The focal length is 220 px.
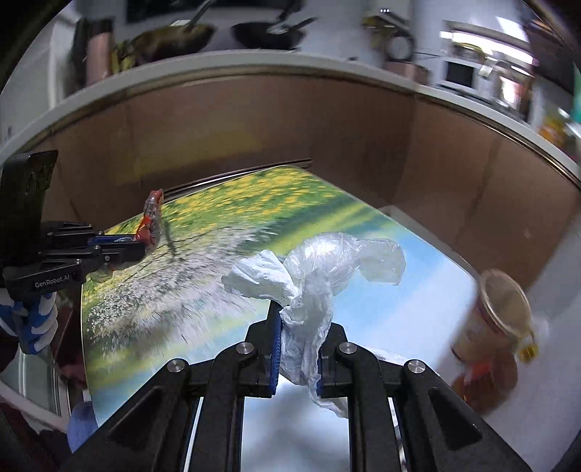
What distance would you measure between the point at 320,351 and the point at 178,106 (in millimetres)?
625

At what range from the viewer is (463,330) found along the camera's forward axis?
23.7 centimetres

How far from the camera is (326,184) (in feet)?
1.759

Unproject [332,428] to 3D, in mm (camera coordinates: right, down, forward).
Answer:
(36, 177, 164)

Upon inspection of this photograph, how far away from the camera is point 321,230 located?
395 millimetres

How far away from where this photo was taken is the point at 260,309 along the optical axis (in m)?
0.272

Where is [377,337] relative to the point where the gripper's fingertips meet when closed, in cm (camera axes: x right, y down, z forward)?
(9.8, 7.2, 11.4)

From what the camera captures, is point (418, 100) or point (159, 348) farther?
point (418, 100)

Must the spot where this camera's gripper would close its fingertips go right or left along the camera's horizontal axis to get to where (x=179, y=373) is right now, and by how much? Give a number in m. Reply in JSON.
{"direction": "left", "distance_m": 0.042}

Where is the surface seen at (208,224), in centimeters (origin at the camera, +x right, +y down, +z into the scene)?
(-16.5, -4.4, 40.3)

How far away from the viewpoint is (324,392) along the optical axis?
0.066m

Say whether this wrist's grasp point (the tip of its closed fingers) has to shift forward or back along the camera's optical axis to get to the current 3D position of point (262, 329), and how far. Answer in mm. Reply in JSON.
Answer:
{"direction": "back", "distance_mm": 38}

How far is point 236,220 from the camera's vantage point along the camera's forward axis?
0.414 m

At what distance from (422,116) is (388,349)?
3.514 feet

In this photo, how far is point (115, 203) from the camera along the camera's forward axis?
1.609 feet

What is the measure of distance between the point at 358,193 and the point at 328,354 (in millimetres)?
1020

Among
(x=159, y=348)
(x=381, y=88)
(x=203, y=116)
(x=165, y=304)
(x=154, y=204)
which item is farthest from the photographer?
(x=381, y=88)

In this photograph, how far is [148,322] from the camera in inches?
9.45

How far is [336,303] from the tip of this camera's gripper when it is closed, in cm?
16.4

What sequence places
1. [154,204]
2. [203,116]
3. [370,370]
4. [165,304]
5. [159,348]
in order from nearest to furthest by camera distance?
1. [370,370]
2. [154,204]
3. [159,348]
4. [165,304]
5. [203,116]

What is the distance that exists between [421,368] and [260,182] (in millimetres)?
533

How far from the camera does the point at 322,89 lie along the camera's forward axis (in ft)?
1.967

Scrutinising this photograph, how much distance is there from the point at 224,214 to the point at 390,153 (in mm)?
886

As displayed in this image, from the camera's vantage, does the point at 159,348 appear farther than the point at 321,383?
Yes

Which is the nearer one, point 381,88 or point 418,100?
point 381,88

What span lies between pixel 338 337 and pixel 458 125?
1070 millimetres

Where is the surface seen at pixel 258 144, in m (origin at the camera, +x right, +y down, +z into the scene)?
(-0.115, -0.318, 0.633)
